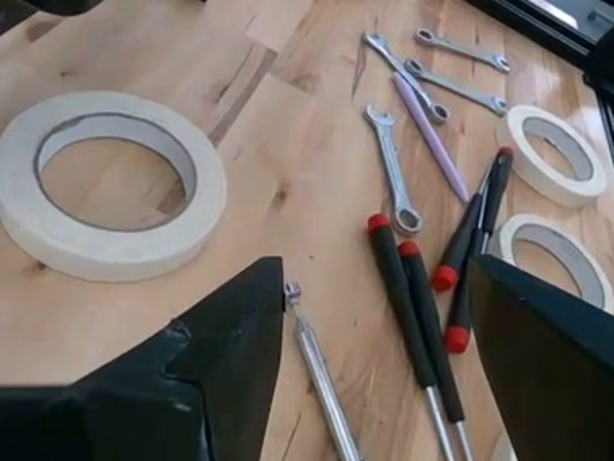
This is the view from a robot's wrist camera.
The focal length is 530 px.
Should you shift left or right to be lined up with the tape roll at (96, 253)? Left.
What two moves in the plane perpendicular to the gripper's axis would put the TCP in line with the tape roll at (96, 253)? Left: 116 millimetres and down: 54 millimetres.
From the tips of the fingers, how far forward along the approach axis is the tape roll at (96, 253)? 120 millimetres.
